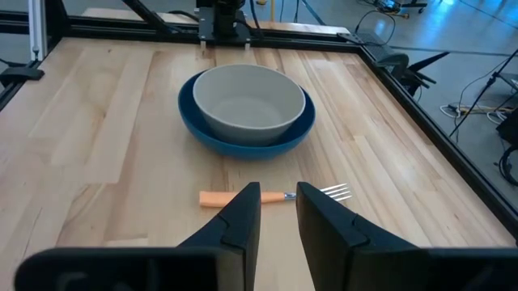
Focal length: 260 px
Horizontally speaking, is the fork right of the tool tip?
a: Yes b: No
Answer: b: No
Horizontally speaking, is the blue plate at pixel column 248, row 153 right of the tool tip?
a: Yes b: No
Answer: b: No
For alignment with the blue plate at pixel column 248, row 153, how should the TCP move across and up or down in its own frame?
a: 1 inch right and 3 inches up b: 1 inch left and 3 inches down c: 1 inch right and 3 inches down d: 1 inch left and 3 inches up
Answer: b: 1 inch left and 3 inches down
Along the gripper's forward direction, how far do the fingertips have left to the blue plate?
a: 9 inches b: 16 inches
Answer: a: 9 inches
